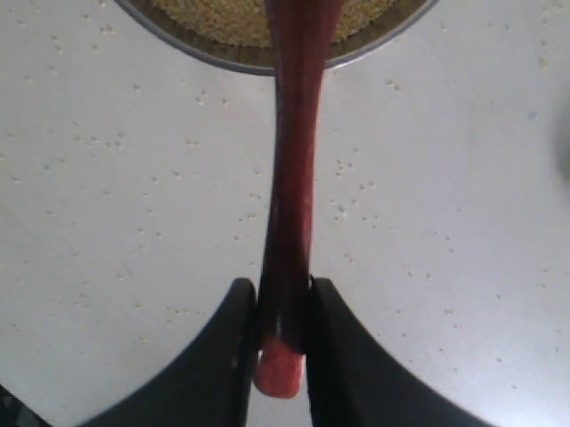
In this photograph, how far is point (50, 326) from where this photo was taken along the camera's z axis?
0.261 m

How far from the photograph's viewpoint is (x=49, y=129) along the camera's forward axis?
0.703 feet

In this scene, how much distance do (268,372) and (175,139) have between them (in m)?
0.143

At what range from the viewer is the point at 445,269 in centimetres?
27.2

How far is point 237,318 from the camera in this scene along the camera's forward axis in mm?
93

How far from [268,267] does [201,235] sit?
0.473 feet

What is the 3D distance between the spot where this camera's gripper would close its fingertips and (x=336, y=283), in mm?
153

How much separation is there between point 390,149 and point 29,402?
0.274 m

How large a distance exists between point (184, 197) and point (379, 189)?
107mm

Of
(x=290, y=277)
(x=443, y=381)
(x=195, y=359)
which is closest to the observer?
(x=195, y=359)

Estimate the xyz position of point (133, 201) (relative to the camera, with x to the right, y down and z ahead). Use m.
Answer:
(-0.080, 0.003, 0.233)

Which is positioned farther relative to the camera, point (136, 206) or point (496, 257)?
point (496, 257)

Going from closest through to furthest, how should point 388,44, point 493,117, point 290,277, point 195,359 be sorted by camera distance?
point 195,359, point 290,277, point 388,44, point 493,117

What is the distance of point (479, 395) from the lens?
32.3 centimetres

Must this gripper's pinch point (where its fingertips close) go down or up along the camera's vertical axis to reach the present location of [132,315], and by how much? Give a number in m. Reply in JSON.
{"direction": "down", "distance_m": 0.040}

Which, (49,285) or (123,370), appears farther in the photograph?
(123,370)

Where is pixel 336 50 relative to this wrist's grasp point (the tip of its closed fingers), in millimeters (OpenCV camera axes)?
(19, -83, 35)

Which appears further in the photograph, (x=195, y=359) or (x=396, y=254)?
(x=396, y=254)

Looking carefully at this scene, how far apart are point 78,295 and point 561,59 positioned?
28.9 centimetres

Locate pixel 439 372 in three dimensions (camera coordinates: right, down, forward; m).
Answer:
(0.109, 0.124, 0.309)

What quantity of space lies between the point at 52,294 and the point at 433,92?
23.5 centimetres

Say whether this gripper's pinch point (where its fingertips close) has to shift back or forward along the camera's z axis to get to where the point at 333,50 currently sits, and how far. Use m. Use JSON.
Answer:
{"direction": "forward", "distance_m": 0.036}

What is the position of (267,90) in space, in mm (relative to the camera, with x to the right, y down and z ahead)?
(-8, -52, 216)

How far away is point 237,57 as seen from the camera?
0.151 meters

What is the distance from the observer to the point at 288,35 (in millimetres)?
94

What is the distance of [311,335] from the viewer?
10.1cm

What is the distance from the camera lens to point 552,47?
22.0cm
